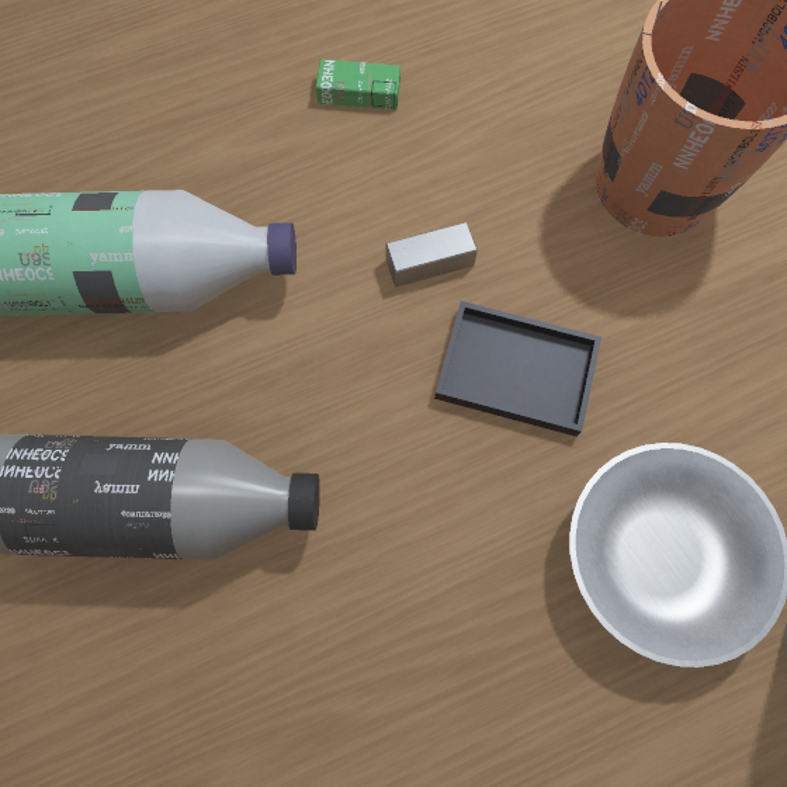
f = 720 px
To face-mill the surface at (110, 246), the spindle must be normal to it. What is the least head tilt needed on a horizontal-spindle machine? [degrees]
Approx. 67°

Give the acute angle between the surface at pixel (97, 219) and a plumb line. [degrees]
Approx. 87°

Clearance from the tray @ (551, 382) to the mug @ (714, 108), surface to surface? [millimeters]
Approx. 82 mm

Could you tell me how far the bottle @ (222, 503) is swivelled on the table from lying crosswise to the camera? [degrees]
Approx. 2°

